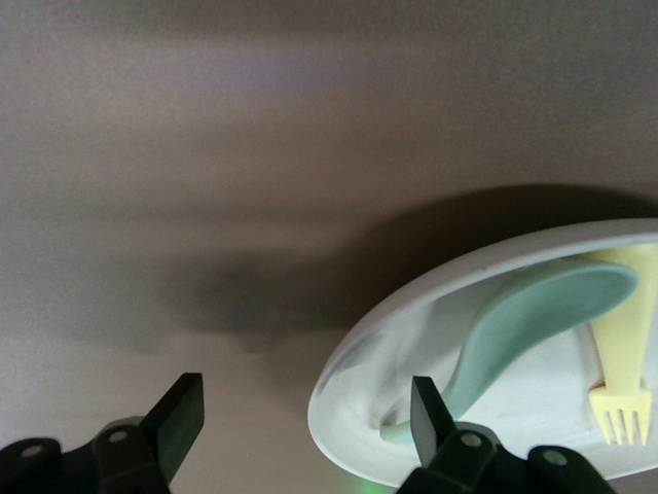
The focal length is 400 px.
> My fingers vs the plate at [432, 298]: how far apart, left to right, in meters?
right: 0.039 meters
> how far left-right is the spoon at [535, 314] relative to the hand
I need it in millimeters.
right: 79 millimeters
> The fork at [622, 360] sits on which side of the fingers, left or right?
right
